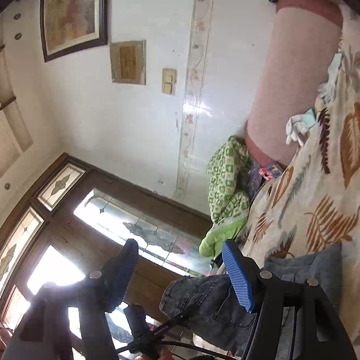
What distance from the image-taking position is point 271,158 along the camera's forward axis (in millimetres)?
626

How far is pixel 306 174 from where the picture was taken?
372 millimetres

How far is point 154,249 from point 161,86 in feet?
3.94

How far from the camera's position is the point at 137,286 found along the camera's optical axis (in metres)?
1.06

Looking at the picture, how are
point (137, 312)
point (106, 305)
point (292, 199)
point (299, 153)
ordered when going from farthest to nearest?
point (299, 153), point (292, 199), point (137, 312), point (106, 305)

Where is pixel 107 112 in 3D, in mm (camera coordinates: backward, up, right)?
(-1254, 569, -597)

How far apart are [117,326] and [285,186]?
1.38 metres

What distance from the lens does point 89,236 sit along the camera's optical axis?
4.114 feet

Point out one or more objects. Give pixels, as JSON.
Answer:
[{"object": "window", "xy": [64, 249]}]

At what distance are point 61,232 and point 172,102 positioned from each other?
142.6cm

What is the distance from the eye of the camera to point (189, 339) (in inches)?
32.85

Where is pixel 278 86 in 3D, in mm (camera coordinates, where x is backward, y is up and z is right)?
(-459, 338, 344)

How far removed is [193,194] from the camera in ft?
5.02

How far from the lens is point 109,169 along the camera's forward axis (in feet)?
5.91

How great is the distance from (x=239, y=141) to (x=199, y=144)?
0.37m

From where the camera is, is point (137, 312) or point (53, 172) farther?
point (53, 172)

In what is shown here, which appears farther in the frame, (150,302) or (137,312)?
(150,302)

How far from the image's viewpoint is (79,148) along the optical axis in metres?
1.77
